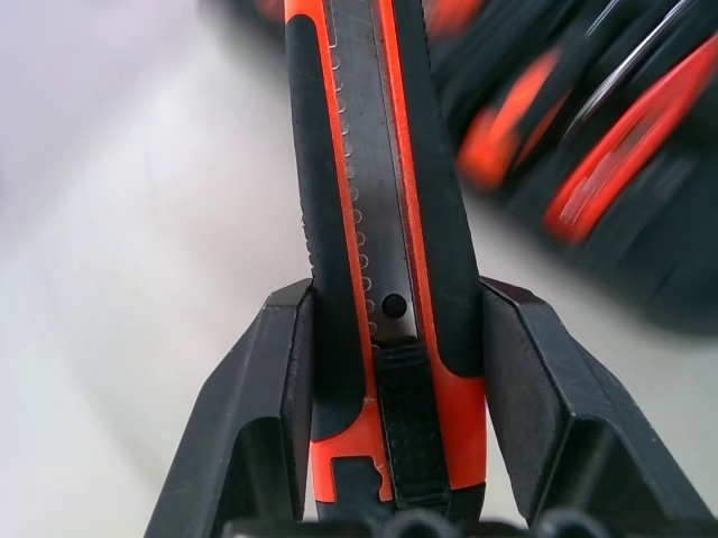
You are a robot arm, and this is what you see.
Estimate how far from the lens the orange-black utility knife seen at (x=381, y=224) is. About 3.4 inches from the camera.
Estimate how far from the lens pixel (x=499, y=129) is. About 6.5 inches from the camera.
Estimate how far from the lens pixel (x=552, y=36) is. About 6.9 inches from the camera.
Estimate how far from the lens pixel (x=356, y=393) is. About 3.3 inches from the camera.
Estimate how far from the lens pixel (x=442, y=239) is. About 3.4 inches from the camera.
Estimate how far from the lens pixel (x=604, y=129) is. About 6.5 inches from the camera.
